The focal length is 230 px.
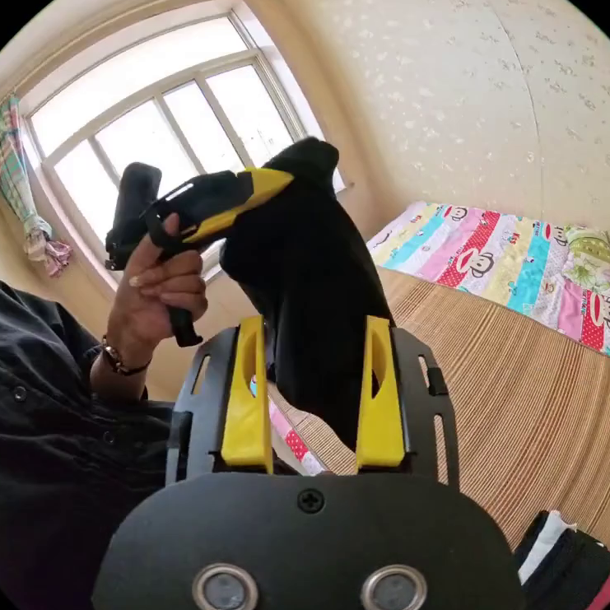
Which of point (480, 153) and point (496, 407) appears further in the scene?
point (480, 153)

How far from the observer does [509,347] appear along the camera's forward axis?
52.3 cm

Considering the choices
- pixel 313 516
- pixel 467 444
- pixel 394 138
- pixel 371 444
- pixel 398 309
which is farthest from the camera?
pixel 394 138

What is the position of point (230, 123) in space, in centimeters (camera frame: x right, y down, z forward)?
(-54.3, -131.6, 134.9)

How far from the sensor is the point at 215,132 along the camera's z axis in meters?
1.337

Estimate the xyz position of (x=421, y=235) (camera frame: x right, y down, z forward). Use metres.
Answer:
(0.644, -0.401, 1.173)

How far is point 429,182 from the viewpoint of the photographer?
51.50 inches

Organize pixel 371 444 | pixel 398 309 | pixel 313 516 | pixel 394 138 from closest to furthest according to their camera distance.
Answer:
pixel 313 516, pixel 371 444, pixel 398 309, pixel 394 138

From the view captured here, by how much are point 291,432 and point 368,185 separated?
181.7 centimetres

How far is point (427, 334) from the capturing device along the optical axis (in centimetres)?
70.4

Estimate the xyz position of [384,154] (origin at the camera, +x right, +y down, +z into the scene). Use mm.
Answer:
(567, -1104, 1436)

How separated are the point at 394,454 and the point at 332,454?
2.027 ft

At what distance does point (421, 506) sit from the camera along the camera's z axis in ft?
0.122

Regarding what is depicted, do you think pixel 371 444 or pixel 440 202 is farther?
pixel 440 202

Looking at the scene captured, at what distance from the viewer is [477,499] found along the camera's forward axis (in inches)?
11.87

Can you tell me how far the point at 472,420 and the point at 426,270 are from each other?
0.679 m

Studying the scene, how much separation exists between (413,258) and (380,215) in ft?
3.191

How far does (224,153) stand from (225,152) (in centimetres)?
1.3

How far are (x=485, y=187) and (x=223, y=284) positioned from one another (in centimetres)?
178.3

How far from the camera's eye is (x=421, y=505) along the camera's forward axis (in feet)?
0.122

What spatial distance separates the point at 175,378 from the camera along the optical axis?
67.23 inches

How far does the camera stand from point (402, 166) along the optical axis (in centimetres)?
139.1

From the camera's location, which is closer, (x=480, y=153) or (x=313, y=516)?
(x=313, y=516)
